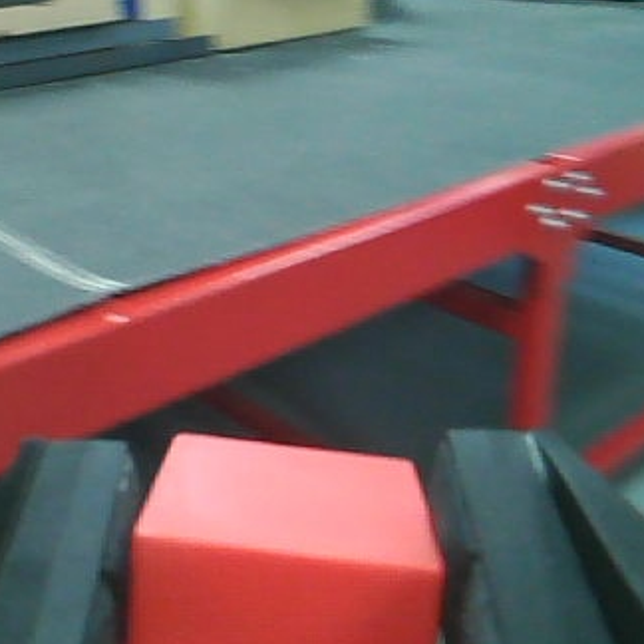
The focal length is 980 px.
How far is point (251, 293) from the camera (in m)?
0.89
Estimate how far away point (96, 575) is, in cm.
8.8
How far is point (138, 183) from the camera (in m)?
1.13
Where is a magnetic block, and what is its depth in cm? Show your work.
Position in the image: (287, 637)
Edge pixels: (132, 586), (439, 614)
Span in the image = sqrt((439 - 132)^2 + (614 - 586)^2) = 308 px
True span: about 3.1 cm
Depth = focal length * true span / span in the image = 980 * 3.1 / 308 = 9.9 cm
